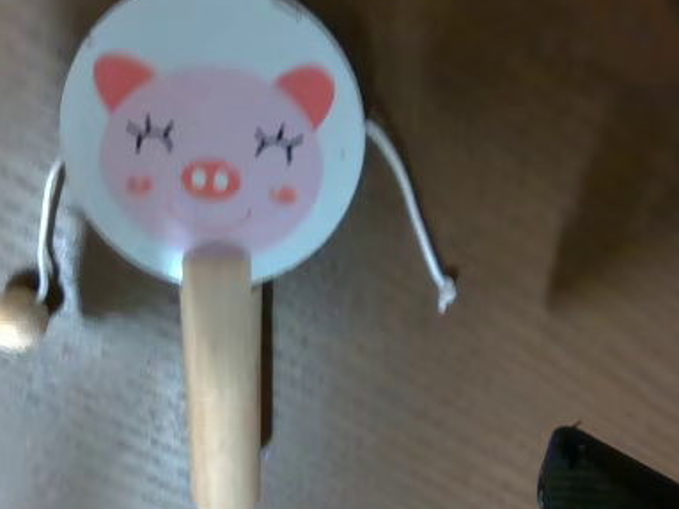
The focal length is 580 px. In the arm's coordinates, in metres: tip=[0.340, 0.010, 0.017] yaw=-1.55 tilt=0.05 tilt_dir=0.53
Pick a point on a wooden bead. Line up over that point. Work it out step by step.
Wooden bead: at (15, 314)
Spot straight below the gripper: (255, 401)
Gap right in the image: about -0.047 m
Gap up in the image: about 0.013 m
Image right, in the arm's axes = (cos(yaw), sin(yaw)) = (cos(-1.55), sin(-1.55)) = (0.021, -1.000)
Image up, in the arm's axes = (-sin(yaw), cos(yaw)) = (1.000, 0.021)
Move = gap right * image right + gap up * image up = -0.047 * (0.021, -1.000) + 0.013 * (1.000, 0.021) = (0.012, 0.047) m
Goal = tip + move = (0.340, 0.010) + (0.012, 0.047) = (0.352, 0.057) m
Length of the move = sqrt(0.012^2 + 0.047^2) = 0.049 m
Lined up before the move (within 0.02 m)? 0.049 >= 0.02, so no
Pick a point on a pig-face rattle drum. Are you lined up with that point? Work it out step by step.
Pig-face rattle drum: at (211, 110)
Spot straight below the gripper: (255, 401)
Gap right in the image: about -0.008 m
Gap up in the image: about 0.053 m
Image right, in the arm's axes = (cos(yaw), sin(yaw)) = (cos(-1.55), sin(-1.55)) = (0.021, -1.000)
Image up, in the arm's axes = (-sin(yaw), cos(yaw)) = (1.000, 0.021)
Move = gap right * image right + gap up * image up = -0.008 * (0.021, -1.000) + 0.053 * (1.000, 0.021) = (0.053, 0.009) m
Goal = tip + move = (0.340, 0.010) + (0.053, 0.009) = (0.393, 0.019) m
Length of the move = sqrt(0.053^2 + 0.009^2) = 0.054 m
Lined up (within 0.02 m)? 0.054 >= 0.02, so no
